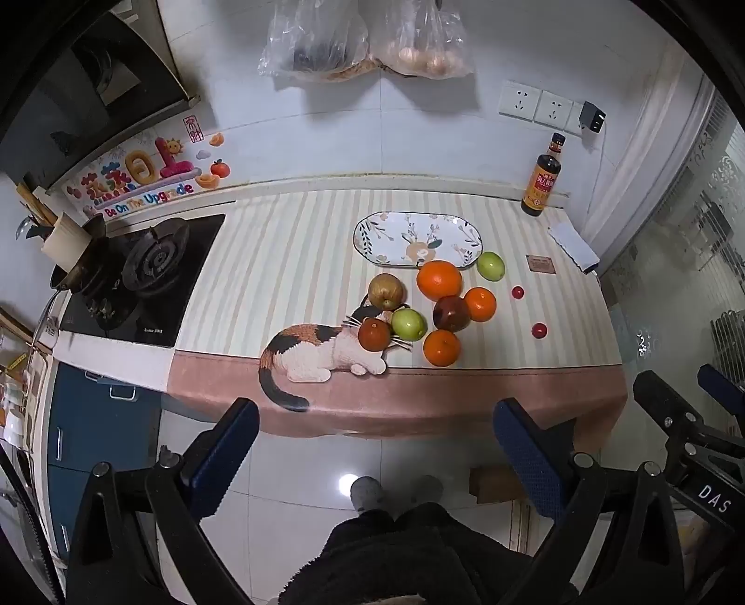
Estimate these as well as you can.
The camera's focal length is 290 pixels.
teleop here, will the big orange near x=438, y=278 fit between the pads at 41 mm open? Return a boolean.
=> False
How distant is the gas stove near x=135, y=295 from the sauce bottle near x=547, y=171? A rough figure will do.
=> About 1092 mm.
